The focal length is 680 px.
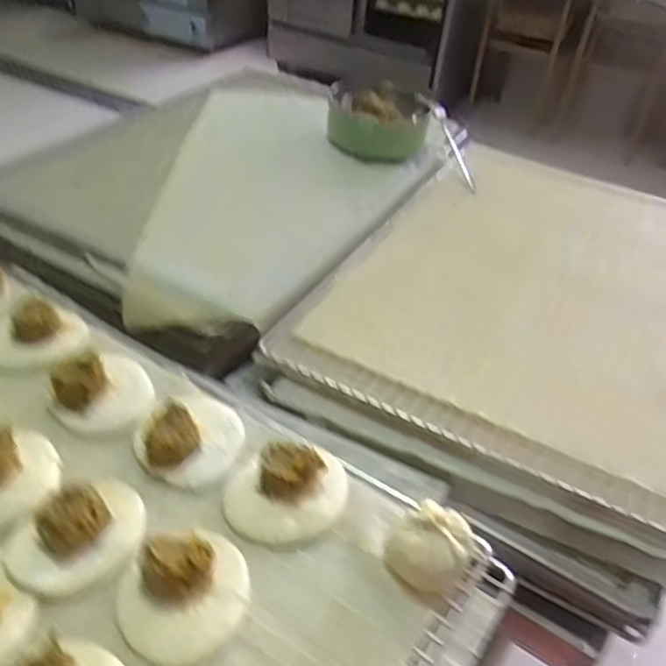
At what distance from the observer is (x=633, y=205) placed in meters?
0.965

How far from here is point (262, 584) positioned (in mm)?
449

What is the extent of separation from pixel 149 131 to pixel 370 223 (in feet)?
1.150

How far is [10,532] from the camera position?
0.458m

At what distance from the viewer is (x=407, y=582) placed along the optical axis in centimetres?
45.3

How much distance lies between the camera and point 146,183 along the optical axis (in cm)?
82.1

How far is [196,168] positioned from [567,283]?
1.565 ft

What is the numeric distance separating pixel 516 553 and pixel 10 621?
0.364 m

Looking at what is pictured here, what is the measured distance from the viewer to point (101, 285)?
69.8 cm

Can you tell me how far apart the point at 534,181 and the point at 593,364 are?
1.353 ft

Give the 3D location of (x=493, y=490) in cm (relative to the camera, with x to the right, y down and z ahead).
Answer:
(13.1, 12.8, 55.1)

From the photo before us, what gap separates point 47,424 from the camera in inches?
21.34

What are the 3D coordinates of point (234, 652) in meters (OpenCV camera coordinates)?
(-0.060, 0.195, 0.413)

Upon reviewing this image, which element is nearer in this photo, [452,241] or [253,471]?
[253,471]

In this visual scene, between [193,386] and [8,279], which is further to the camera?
[8,279]

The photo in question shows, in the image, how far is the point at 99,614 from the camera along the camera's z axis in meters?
0.422

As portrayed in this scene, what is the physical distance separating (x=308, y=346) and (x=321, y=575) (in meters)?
0.240

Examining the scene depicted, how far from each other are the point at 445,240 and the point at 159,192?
34.2cm

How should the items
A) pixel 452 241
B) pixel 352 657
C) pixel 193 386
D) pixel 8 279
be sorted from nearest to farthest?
1. pixel 352 657
2. pixel 193 386
3. pixel 8 279
4. pixel 452 241

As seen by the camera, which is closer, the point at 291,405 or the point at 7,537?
the point at 7,537

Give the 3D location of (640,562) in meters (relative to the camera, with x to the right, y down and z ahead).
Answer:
(0.235, 0.175, 0.518)

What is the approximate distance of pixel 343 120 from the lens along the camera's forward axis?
0.921 metres

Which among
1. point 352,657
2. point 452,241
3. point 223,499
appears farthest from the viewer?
point 452,241
